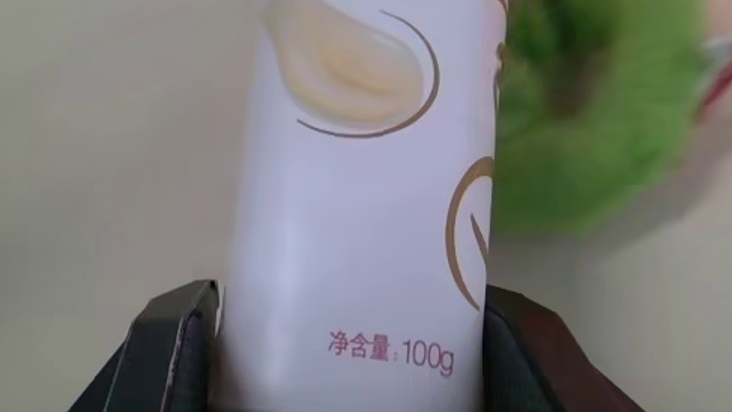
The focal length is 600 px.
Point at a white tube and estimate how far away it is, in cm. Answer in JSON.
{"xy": [344, 400], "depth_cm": 7.2}
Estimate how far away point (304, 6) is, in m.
0.091
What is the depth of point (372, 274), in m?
0.076
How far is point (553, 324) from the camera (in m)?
0.076
